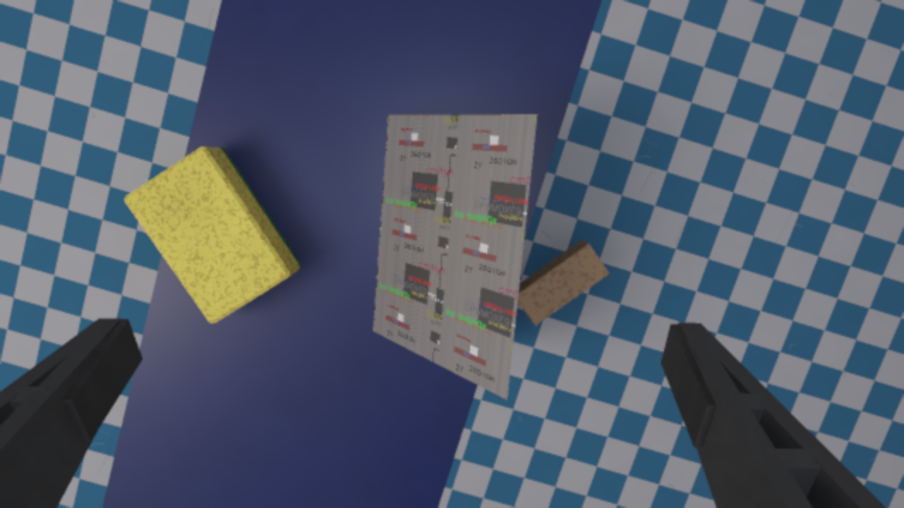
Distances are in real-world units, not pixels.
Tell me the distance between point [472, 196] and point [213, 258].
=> 16 centimetres
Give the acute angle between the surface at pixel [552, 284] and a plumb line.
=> 90°
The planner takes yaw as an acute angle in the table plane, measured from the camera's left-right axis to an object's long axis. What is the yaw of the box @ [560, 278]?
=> 36°
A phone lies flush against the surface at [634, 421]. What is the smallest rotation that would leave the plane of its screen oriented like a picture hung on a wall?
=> 90°
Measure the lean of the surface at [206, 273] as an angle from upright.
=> 90°
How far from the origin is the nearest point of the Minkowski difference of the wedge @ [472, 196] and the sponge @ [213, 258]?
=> 5 centimetres
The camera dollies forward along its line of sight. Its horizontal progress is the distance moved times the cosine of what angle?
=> 81°
